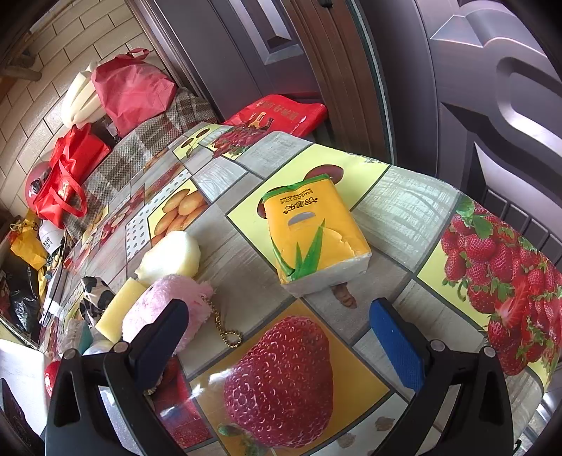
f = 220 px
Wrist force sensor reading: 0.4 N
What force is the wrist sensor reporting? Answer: The wrist sensor is reporting a force of 0.4 N.
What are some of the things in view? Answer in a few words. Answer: Gripper fingers, yellow pack, pink fluffy item, red bags, fruit-print tablecloth
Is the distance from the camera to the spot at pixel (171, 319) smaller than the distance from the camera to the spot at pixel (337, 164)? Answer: yes
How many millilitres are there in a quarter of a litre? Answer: 250 millilitres
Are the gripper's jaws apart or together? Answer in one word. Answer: Apart
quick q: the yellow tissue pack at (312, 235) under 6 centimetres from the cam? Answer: no
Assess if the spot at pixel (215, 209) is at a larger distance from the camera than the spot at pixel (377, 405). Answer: yes
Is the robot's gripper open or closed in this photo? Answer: It is open.
